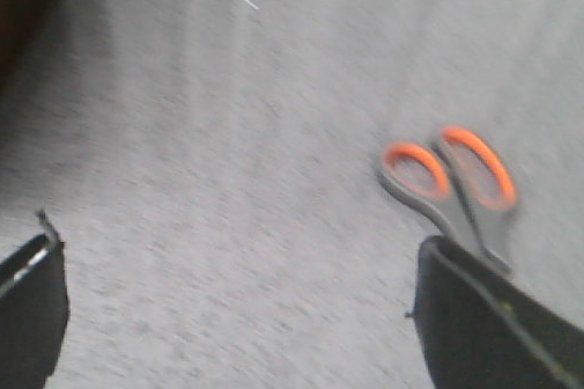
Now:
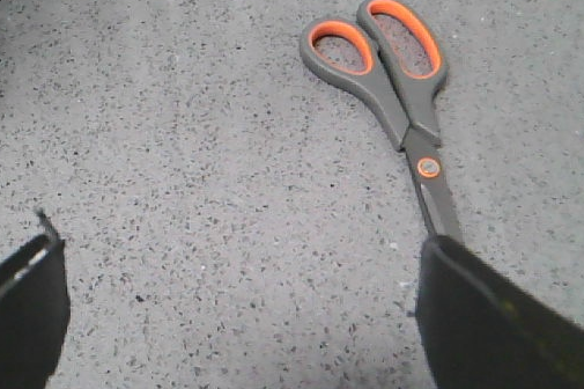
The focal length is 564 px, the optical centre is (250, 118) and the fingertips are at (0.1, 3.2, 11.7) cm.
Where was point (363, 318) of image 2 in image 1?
out of view
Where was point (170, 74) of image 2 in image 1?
[253, 180]
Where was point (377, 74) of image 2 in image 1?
[450, 199]
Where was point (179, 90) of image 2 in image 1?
[261, 196]
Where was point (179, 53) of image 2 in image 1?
[263, 161]
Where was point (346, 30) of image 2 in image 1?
[421, 154]
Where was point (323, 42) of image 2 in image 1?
[398, 163]
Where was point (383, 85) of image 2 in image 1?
[455, 209]
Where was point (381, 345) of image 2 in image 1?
out of view
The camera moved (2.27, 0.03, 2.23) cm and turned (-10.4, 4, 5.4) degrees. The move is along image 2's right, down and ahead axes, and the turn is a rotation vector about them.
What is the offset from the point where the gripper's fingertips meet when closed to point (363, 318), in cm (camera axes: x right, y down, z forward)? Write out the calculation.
In image 1: out of view, so can't triangulate
Estimated depth ≈ 24.3 cm
Right of the camera = (x - centre x) × depth / focal length = (363 - 250) × 24.3 / 564 = 4.9 cm
Down from the camera = (y - centre y) × depth / focal length = (318 - 118) × 24.3 / 564 = 8.6 cm
From the fingertips = (right, down, depth) - fingertips = (4.9, 8.6, 24.3) - (0.1, 3.2, 11.7) = (4.8, 5.4, 12.6) cm
If I closed now, would that point be between the fingertips? no
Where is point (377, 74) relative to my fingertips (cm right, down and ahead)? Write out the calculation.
In image 1: (450, 199)
Lens distortion: small
With the camera's turn undone = (450, 199) rotated by (10.4, -4, -5.4) degrees = (407, 79)
Disparity in x = 407 - 377 = 30 px
Pixels from centre = 407 - 250 = 157 px
Depth = (focal length × move right - pixels from centre × move ahead) / disparity = (564 × 2.27 - 157 × 2.23) / 30 = (1280.28 - 350.11) / 30 = 930.17 / 30 = 31.0 cm
Right of the camera = (x - centre x) × depth / focal length = (377 - 250) × 31.0 / 564 = 7.0 cm
Down from the camera = (y - centre y) × depth / focal length = (74 - 118) × 31.0 / 564 = -2.4 cm
From the fingertips = (right, down, depth) - fingertips = (7.0, -2.4, 31.0) - (0.1, 3.2, 11.7) = (6.9, -5.6, 19.3) cm
If I closed now, would that point be between the fingertips? no
